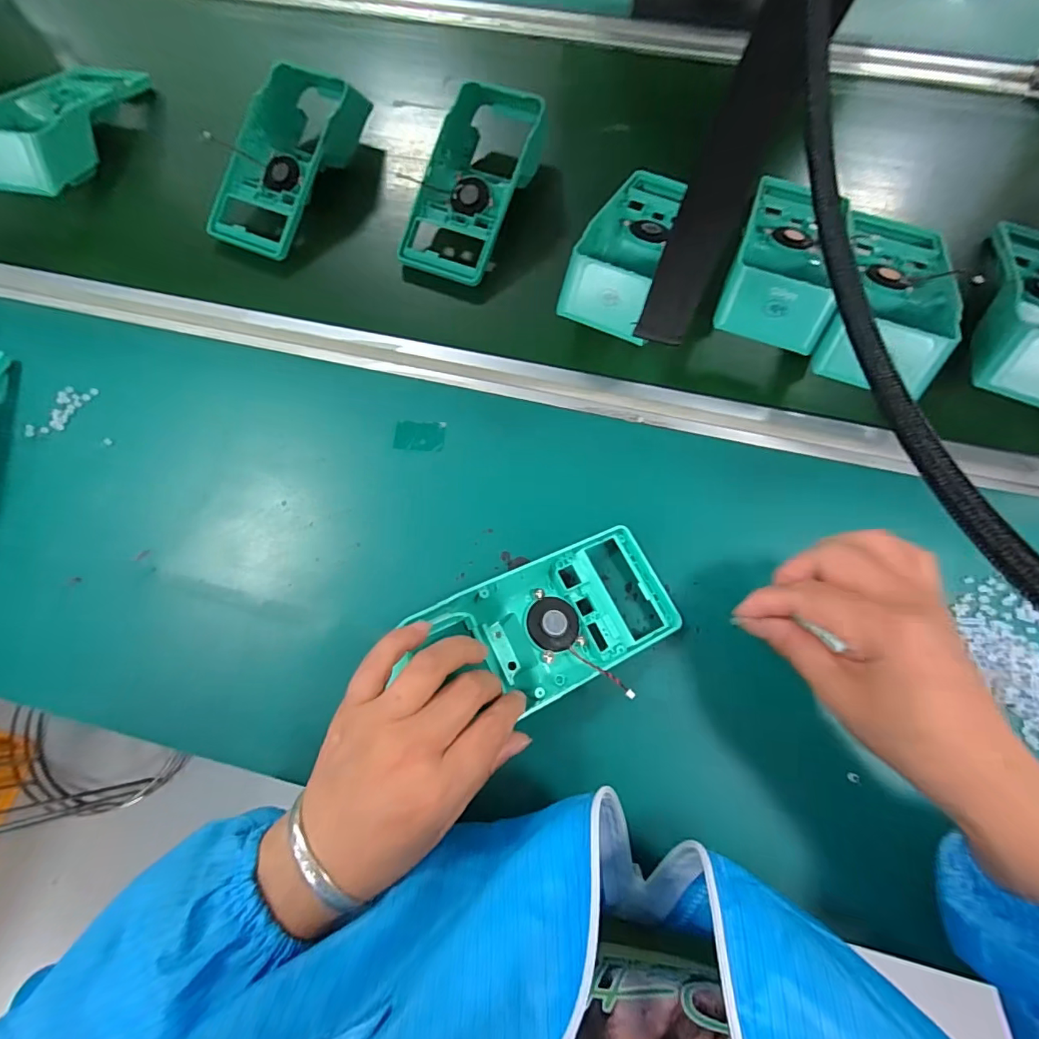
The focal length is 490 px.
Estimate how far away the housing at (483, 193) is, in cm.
44.1
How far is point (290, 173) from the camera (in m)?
0.430
